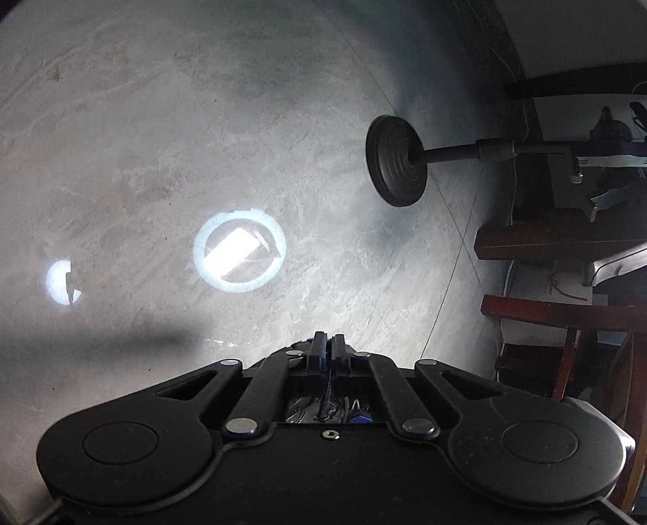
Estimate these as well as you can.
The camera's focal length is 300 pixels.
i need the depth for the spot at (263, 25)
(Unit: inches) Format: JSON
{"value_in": 8.2}

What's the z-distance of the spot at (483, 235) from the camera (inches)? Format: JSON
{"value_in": 21.5}

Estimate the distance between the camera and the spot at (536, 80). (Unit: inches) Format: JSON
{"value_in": 27.6}

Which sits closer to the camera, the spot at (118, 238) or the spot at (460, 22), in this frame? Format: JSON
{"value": "spot at (118, 238)"}

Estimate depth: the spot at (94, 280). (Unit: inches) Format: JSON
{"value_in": 5.8}

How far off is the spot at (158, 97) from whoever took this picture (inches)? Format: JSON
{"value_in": 6.4}

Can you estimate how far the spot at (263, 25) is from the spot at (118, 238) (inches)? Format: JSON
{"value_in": 8.8}

